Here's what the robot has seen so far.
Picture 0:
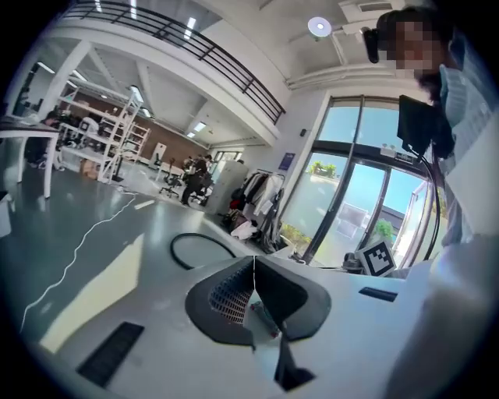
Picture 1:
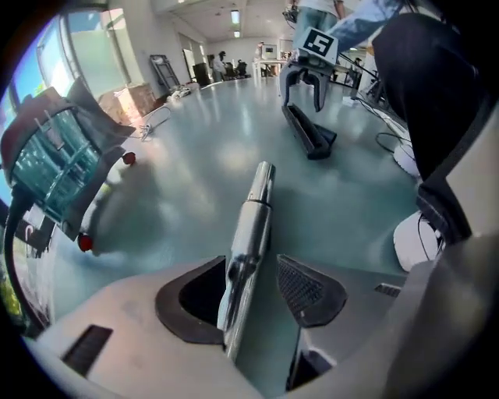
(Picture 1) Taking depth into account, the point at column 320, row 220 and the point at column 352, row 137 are 0.3 m apart.
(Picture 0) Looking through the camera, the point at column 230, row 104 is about 2.1 m away.
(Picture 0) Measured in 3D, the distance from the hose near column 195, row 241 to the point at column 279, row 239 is 1.8 m.
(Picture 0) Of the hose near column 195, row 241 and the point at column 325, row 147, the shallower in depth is the hose near column 195, row 241.
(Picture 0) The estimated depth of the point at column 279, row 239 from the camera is 2.6 m.
